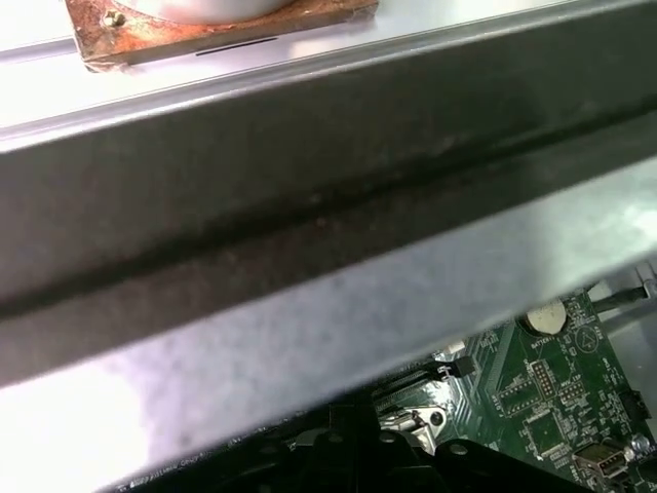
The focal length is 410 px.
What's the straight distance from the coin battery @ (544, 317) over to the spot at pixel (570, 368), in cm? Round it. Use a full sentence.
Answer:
The direct distance between the coin battery @ (544, 317) and the spot at pixel (570, 368) works out to 3 centimeters.
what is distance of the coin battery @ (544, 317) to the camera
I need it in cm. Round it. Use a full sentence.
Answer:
The coin battery @ (544, 317) is at a depth of 18 centimeters.
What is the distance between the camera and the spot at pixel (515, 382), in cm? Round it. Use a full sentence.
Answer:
The distance between the lens and the spot at pixel (515, 382) is 18 centimeters.
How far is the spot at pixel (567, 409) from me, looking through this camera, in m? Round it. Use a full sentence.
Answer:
Along the camera's viewing axis, the spot at pixel (567, 409) is 0.18 meters out.
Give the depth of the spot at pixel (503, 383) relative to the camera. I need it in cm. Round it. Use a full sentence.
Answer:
In camera coordinates, the spot at pixel (503, 383) has a depth of 18 centimeters.
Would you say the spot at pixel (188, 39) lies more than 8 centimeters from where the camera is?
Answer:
yes
